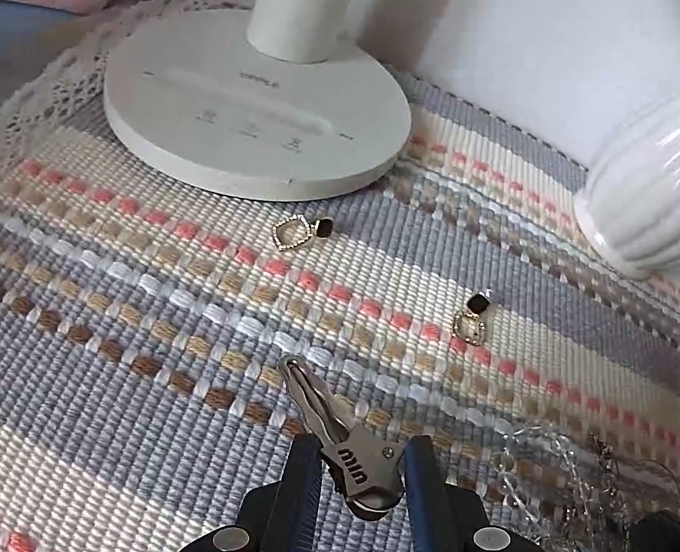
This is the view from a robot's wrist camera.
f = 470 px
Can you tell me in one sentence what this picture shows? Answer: A gripper's dark fingers reach over a striped woven cloth holding a silver metal clip, a pair of sparkly earrings with dark stones, some clear beaded jewelry, a round white base and a ribbed white object.
How far off is the silver hair clip at (x=346, y=440) from whoever took this picture? Measure in cm. Return JSON. Answer: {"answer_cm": 12.6}
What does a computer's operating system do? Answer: It manages the computer's hardware and lets other programs run on it.
please estimate depth for point (x=637, y=165)
Measure in cm. Return JSON. Answer: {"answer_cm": 21.5}
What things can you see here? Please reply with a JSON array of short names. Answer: ["striped woven cloth", "round white base with a post", "ribbed white object", "two earrings with dark stones", "silver metal clip", "clear beaded jewelry", "white lace trim", "dark gripper fingers"]
For the log: distance between point (x=353, y=197) and the silver hair clip at (x=346, y=440)? Measure in cm. Return JSON. Answer: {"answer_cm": 12.1}
